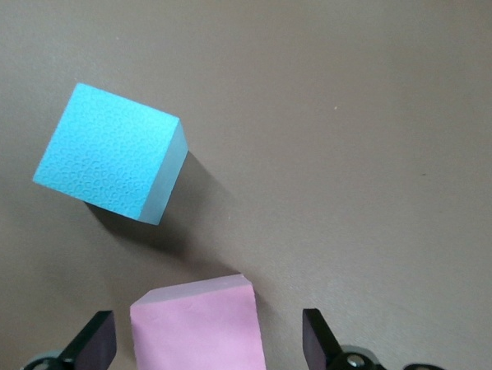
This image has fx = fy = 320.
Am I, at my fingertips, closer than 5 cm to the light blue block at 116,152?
no
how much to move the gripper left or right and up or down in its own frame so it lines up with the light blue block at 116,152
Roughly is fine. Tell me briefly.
Move 5 cm to the left and 8 cm up.
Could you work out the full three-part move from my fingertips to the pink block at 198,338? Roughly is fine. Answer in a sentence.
It's 0 cm to the left, 1 cm down and 1 cm back.
